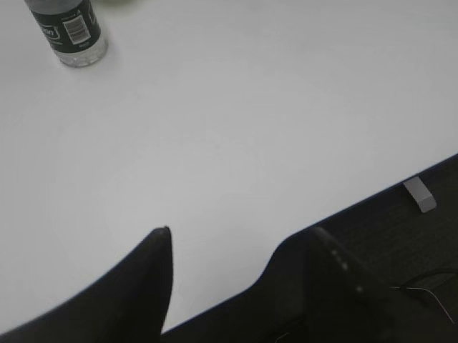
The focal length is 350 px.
How far apart sideways are the gripper tips and the bottle at x=67, y=21, and in what direction?
Answer:
0.167m left, roughly.
Estimate how much forward motion is left before the fingertips come level with the bottle at x=67, y=21.
Answer:
Still 0.281m.
Before grasping, in my camera's picture, do I need to go up or down to point straight at the bottle at x=67, y=21?
Answer:
Head up to aim at the bottle at x=67, y=21.
